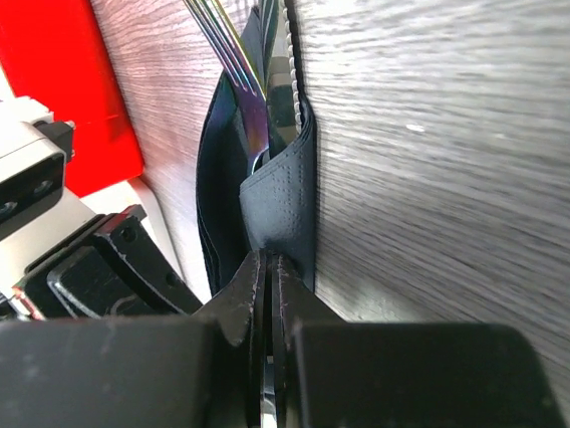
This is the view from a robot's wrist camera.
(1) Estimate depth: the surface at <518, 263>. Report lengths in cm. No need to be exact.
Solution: 7
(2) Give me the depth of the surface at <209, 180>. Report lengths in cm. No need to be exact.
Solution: 17
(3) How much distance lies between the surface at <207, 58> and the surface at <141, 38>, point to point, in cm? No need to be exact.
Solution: 9
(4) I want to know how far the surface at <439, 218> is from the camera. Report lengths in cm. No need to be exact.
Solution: 9
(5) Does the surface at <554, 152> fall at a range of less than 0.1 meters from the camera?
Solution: Yes
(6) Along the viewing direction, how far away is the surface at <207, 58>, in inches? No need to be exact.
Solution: 6
